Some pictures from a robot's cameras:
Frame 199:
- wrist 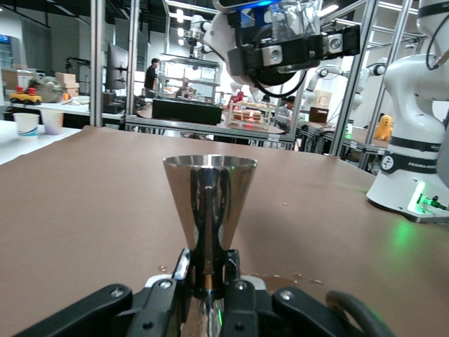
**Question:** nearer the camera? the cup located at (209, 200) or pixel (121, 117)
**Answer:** the cup located at (209, 200)

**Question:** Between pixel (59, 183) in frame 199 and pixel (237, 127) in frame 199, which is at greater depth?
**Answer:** pixel (237, 127) in frame 199

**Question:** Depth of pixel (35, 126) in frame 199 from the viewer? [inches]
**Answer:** 35.9 inches

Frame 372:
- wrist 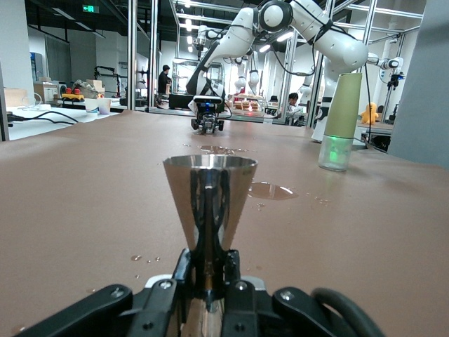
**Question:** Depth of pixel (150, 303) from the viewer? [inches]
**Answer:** 4.1 inches

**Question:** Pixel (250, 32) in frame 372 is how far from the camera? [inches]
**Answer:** 40.9 inches

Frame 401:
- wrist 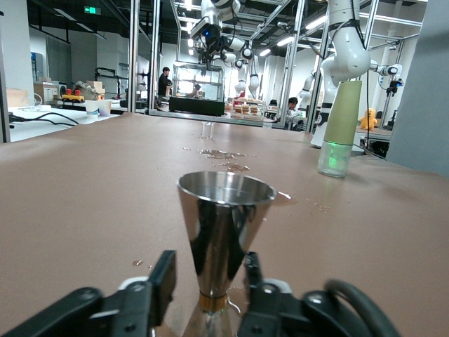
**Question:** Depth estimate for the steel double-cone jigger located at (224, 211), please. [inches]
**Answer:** 4.4 inches

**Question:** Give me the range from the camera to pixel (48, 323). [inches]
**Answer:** 3.6 inches

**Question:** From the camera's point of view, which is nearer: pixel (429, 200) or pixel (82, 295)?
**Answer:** pixel (82, 295)

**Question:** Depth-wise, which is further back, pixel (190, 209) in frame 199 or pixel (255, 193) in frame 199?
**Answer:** pixel (255, 193) in frame 199

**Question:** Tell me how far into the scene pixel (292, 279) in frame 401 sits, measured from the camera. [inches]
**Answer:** 10.1 inches

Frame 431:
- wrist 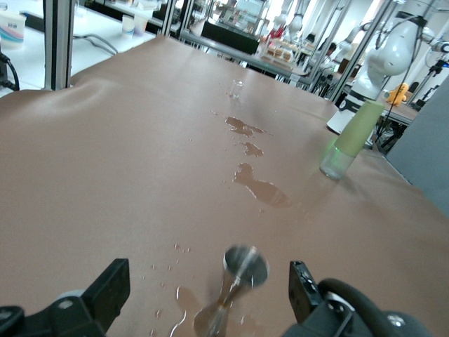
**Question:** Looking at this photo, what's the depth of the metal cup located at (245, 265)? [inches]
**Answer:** 10.7 inches

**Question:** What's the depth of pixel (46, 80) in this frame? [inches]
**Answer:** 24.9 inches

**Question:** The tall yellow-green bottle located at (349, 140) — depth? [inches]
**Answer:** 29.3 inches

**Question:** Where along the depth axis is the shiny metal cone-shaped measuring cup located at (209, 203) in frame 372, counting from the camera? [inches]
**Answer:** 4.6 inches

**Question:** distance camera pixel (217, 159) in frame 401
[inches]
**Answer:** 28.4 inches

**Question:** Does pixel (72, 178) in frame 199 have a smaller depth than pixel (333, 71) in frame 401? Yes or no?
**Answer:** yes

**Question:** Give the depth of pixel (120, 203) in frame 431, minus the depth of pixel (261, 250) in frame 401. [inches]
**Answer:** 5.1 inches

